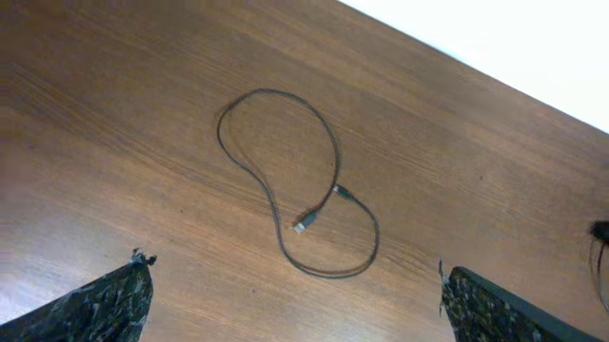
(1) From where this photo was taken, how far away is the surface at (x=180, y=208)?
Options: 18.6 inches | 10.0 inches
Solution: 18.6 inches
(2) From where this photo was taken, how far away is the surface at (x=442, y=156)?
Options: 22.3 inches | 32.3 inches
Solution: 22.3 inches
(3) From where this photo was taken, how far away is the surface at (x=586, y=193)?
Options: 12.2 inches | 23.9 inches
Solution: 23.9 inches
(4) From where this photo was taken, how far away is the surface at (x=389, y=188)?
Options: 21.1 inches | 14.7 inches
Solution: 21.1 inches
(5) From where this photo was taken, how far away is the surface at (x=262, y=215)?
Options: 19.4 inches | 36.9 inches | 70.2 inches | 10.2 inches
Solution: 19.4 inches
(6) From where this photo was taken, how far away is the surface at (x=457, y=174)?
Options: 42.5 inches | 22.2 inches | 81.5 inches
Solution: 22.2 inches
